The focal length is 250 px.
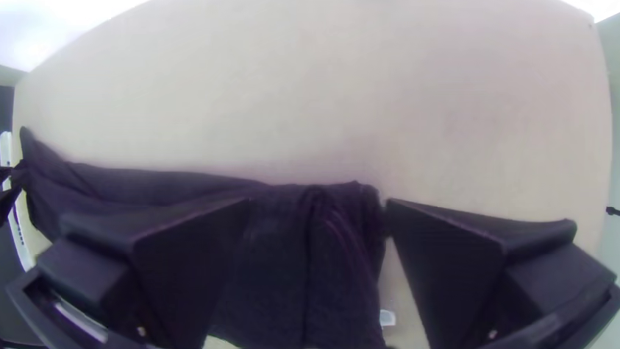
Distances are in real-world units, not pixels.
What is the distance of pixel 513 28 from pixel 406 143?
0.16 meters

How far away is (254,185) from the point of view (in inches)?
7.47

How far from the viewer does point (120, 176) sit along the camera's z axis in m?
0.19

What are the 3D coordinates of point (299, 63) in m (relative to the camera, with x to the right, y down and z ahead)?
(-0.008, -0.082, 0.175)

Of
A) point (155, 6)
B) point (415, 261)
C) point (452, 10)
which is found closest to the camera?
point (415, 261)

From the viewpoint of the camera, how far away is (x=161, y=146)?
20.2 cm

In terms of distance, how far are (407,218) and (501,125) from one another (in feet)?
0.47

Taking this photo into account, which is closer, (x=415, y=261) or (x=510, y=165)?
(x=415, y=261)

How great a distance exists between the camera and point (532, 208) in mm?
163

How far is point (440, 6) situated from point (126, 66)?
30.9cm

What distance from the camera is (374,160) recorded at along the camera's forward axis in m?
0.18

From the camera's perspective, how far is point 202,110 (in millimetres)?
191

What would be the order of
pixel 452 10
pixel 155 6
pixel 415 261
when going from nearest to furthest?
pixel 415 261 < pixel 452 10 < pixel 155 6

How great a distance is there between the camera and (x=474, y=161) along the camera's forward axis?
0.17 metres

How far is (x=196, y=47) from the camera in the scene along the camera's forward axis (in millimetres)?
184

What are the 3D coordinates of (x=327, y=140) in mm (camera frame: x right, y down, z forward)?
(13, -24, 180)

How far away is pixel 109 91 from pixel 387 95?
0.29 metres

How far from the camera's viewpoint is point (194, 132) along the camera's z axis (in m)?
0.20

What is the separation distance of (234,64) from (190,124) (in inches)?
2.49

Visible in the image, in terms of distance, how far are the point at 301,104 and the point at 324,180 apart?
0.06 m

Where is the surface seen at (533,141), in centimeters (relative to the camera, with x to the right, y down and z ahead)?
(19.5, -2.0, 15.5)

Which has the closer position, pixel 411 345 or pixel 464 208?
pixel 464 208
